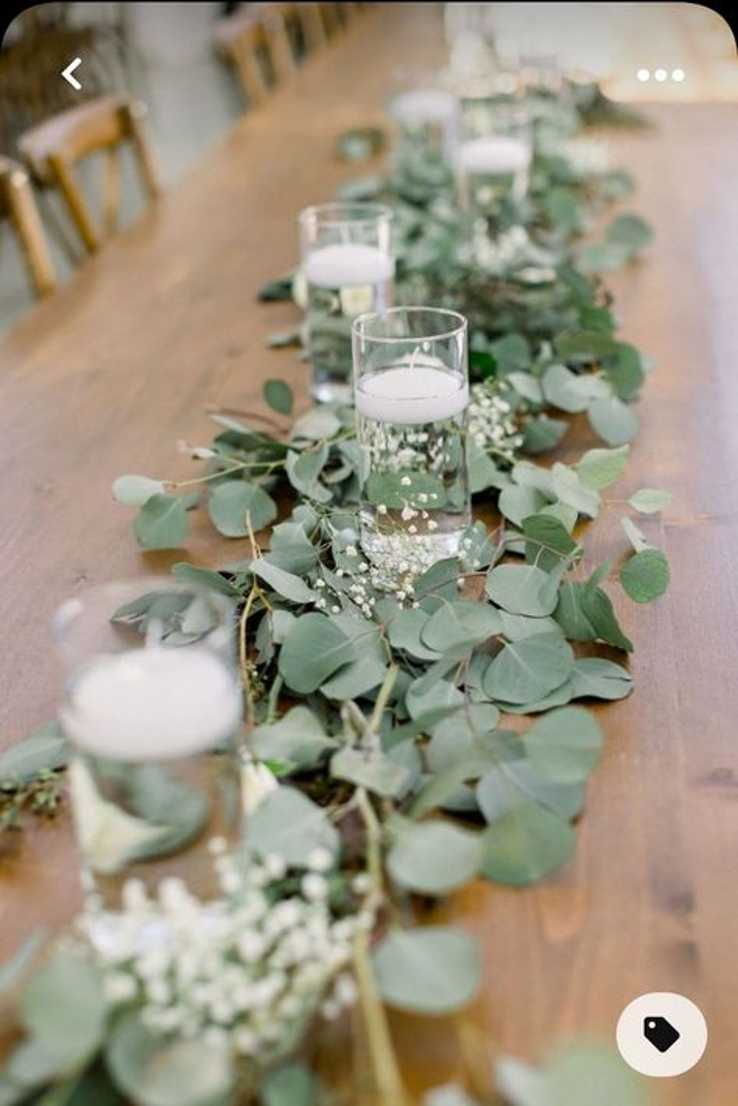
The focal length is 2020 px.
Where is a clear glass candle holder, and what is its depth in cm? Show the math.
Position in the image: (150, 731)
Edge pixels: (147, 578), (153, 890)
Size in pixels = sqrt((153 - 147)^2 + (890 - 578)^2) = 312 px
True size ≈ 14.5 cm
Distance = focal length * true size / size in pixels = 2020 * 14.5 / 312 = 93.9 cm
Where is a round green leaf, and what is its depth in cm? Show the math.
Position in the image: (66, 1008)
Edge pixels: (59, 954), (72, 1066)
Size in pixels = sqrt((72 - 59)^2 + (1066 - 954)^2) = 113 px
True size ≈ 4.8 cm
Distance = focal length * true size / size in pixels = 2020 * 4.8 / 113 = 85.8 cm
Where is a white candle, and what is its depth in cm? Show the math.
Position in the image: (153, 704)
Edge pixels: (63, 715), (240, 695)
Size in pixels = sqrt((240 - 63)^2 + (715 - 695)^2) = 178 px
True size ≈ 8.2 cm
Distance = focal length * true size / size in pixels = 2020 * 8.2 / 178 = 93.1 cm
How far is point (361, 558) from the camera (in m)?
1.298
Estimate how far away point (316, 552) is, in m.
1.271
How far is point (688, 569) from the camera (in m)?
1.328
